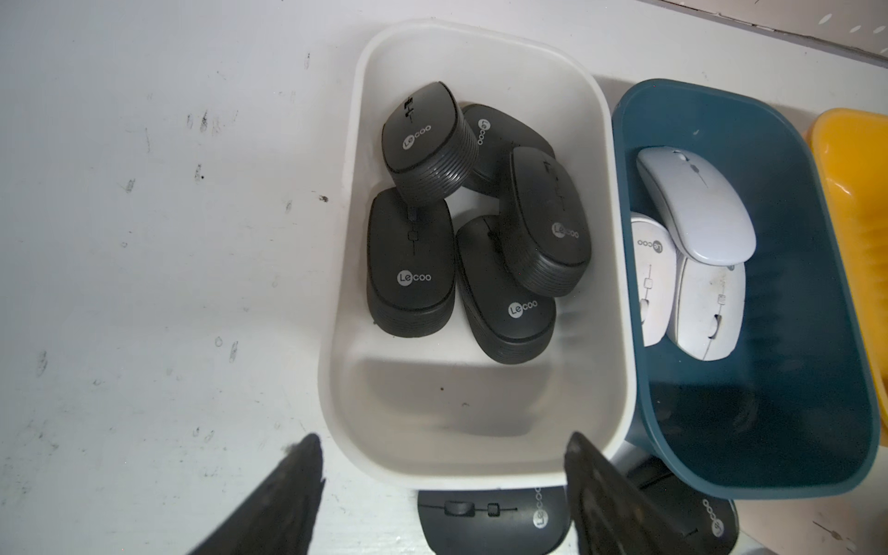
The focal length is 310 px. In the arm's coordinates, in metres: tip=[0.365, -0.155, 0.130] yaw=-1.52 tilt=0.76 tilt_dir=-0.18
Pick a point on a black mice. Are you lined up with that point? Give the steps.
Black mice: at (544, 234)
Spot straight below the gripper: (406, 402)
Gap right in the picture: about 0.072 m
Gap up in the picture: about 0.090 m
Picture right, in the arm's axes = (cos(yaw), sin(yaw)) = (cos(-1.52), sin(-1.52)) = (0.051, -0.999)
Picture up, in the arm's axes = (-sin(yaw), cos(yaw)) = (0.999, 0.051)
Move = gap right * picture right + gap up * picture up = 0.072 * (0.051, -0.999) + 0.090 * (0.999, 0.051) = (0.094, -0.067) m
New position = tip + move = (0.365, -0.155) + (0.094, -0.067) = (0.459, -0.222) m
Distance to move = sqrt(0.094^2 + (-0.067)^2) = 0.115 m
Lined up (within 0.02 m)? 0.115 >= 0.02, so no
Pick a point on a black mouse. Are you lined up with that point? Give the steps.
Black mouse: at (411, 267)
Spot straight below the gripper: (406, 402)
Gap right in the picture: about -0.001 m
Gap up in the picture: about 0.077 m
Picture right, in the arm's axes = (cos(yaw), sin(yaw)) = (cos(-1.52), sin(-1.52)) = (0.051, -0.999)
Picture up, in the arm's axes = (-sin(yaw), cos(yaw)) = (0.999, 0.051)
Move = gap right * picture right + gap up * picture up = -0.001 * (0.051, -0.999) + 0.077 * (0.999, 0.051) = (0.077, 0.005) m
New position = tip + move = (0.365, -0.155) + (0.077, 0.005) = (0.442, -0.150) m
Distance to move = sqrt(0.077^2 + 0.005^2) = 0.077 m
Lined up (within 0.02 m)? 0.077 >= 0.02, so no
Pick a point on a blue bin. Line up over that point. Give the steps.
Blue bin: at (760, 422)
Spot straight below the gripper: (406, 402)
Gap right in the picture: about 0.260 m
Gap up in the picture: about -0.019 m
Picture right, in the arm's axes = (cos(yaw), sin(yaw)) = (cos(-1.52), sin(-1.52)) = (0.051, -0.999)
Picture up, in the arm's axes = (-sin(yaw), cos(yaw)) = (0.999, 0.051)
Move = gap right * picture right + gap up * picture up = 0.260 * (0.051, -0.999) + (-0.019) * (0.999, 0.051) = (-0.006, -0.261) m
New position = tip + move = (0.365, -0.155) + (-0.006, -0.261) = (0.359, -0.416) m
Distance to move = sqrt((-0.006)^2 + (-0.261)^2) = 0.261 m
Lined up to begin with (within 0.02 m)? 0.261 >= 0.02, so no
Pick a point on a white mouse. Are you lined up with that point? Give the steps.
White mouse: at (698, 203)
Spot straight below the gripper: (406, 402)
Gap right in the picture: about 0.204 m
Gap up in the picture: about 0.126 m
Picture right, in the arm's axes = (cos(yaw), sin(yaw)) = (cos(-1.52), sin(-1.52)) = (0.051, -0.999)
Picture up, in the arm's axes = (-sin(yaw), cos(yaw)) = (0.999, 0.051)
Move = gap right * picture right + gap up * picture up = 0.204 * (0.051, -0.999) + 0.126 * (0.999, 0.051) = (0.136, -0.197) m
New position = tip + move = (0.365, -0.155) + (0.136, -0.197) = (0.501, -0.352) m
Distance to move = sqrt(0.136^2 + (-0.197)^2) = 0.239 m
Lined up (within 0.02 m)? 0.239 >= 0.02, so no
